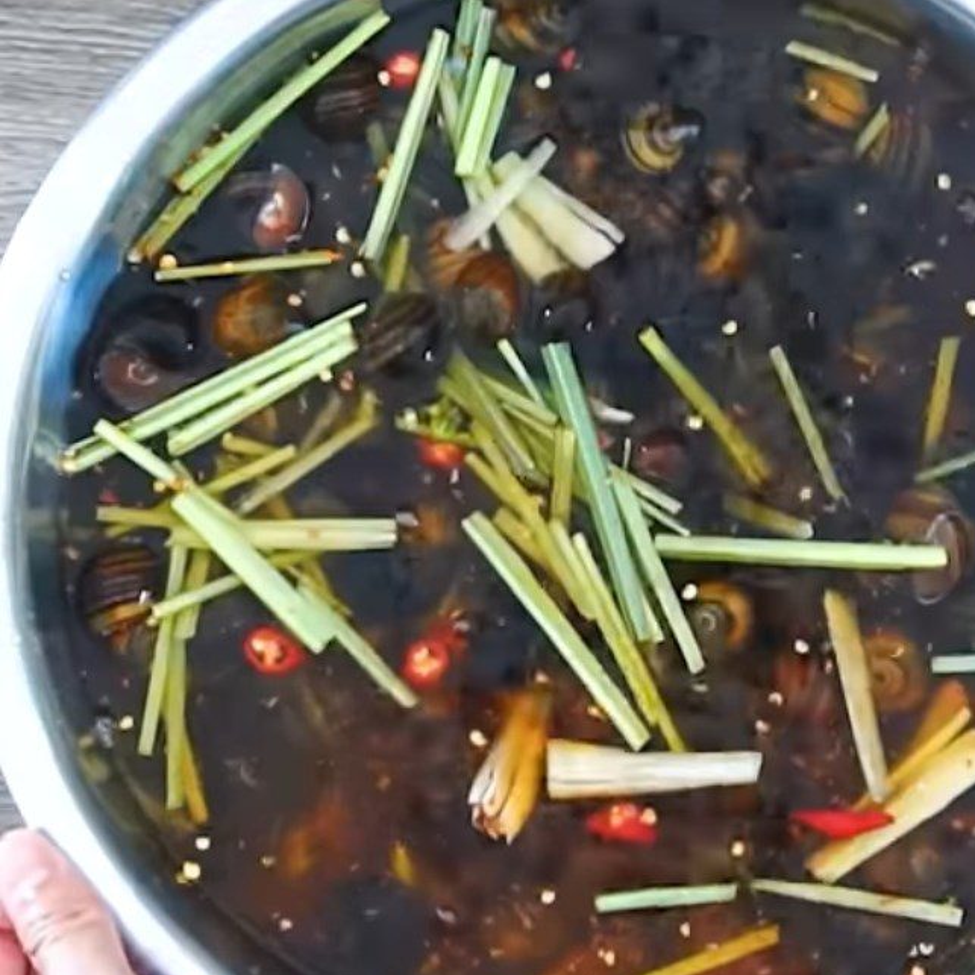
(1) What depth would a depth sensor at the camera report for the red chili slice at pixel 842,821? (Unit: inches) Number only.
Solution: 31.6
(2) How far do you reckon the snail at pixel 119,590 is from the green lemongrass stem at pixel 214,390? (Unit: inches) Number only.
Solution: 2.3
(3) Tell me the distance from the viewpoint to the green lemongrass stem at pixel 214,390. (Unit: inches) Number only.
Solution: 30.4
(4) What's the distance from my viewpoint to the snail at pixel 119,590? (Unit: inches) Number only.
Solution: 30.8
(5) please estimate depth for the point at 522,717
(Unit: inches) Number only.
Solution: 31.1
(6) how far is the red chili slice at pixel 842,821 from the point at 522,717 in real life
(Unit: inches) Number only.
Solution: 3.6
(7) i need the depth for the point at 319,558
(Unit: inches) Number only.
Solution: 30.8
